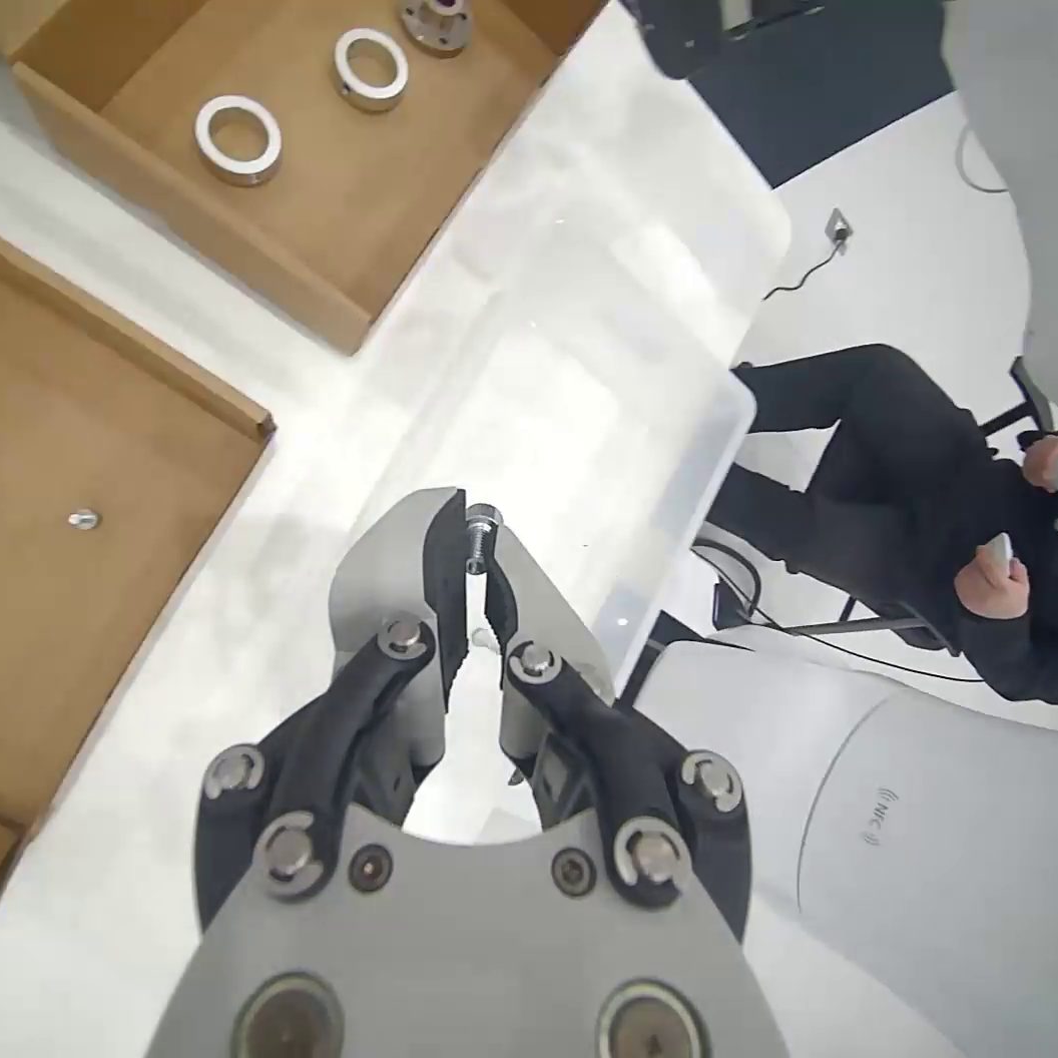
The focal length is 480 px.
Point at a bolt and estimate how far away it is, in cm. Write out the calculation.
Pixel: (481, 519)
Edge pixels: (483, 572), (484, 504)
Size in pixels = √((484 - 483)² + (572 - 504)²) = 68 px
True size ≈ 1.9 cm
Depth = focal length · true size / size in pixels = 480 · 1.9 / 68 = 13.4 cm
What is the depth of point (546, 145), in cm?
37.3
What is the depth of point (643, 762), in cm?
7.2
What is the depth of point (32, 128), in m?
0.254
